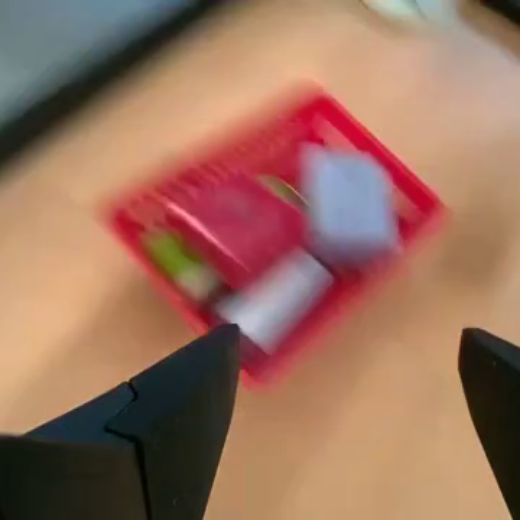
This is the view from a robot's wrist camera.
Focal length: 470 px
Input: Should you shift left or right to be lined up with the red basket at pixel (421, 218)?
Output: My answer: right.
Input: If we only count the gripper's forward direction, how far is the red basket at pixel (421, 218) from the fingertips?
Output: Something like 0.173 meters.
